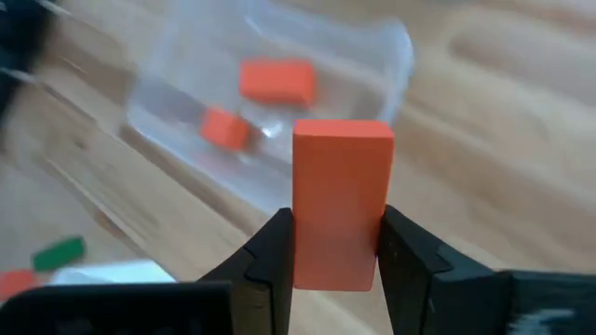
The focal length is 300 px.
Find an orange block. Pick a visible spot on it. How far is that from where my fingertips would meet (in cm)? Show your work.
Where the fingertips would meet: pixel (332, 220), depth ≈ 10.9 cm
Orange block: pixel (277, 80), depth ≈ 25.8 cm
Ahead = object depth - fingertip depth = 25.8 - 10.9 = 14.9 cm
Right of the fingertips ≈ -3.2 cm
Down from the fingertips ≈ -9.4 cm
Total distance = √(ahead² + right² + down²) = √(14.9² + (-3.2)² + (-9.4)²) = 17.9 cm
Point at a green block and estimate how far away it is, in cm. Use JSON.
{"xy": [60, 254], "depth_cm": 37.3}
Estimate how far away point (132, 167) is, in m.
0.355
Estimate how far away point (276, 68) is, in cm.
25.9
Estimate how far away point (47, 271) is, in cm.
38.3
